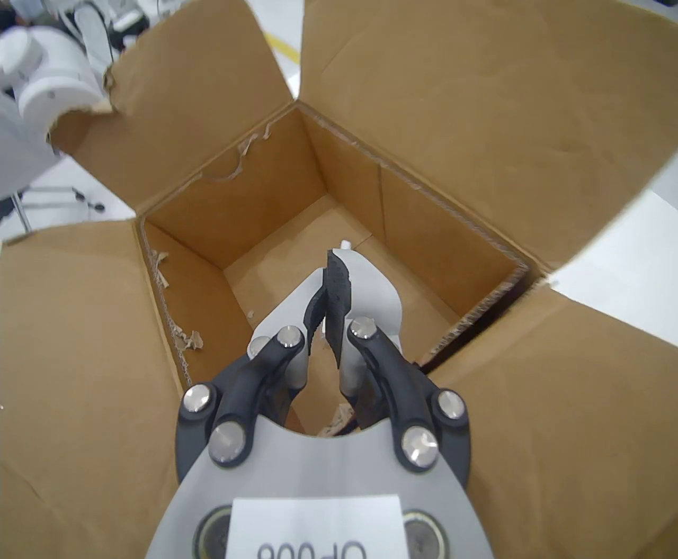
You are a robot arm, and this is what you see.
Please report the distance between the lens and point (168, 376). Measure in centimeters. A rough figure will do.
around 19 cm
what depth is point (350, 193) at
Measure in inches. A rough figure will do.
around 13 in
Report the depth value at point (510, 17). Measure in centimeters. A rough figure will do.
around 11 cm
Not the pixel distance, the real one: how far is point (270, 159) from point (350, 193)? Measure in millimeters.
around 112 mm
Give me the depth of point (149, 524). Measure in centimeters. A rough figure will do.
around 13 cm
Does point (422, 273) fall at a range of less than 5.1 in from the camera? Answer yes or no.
no
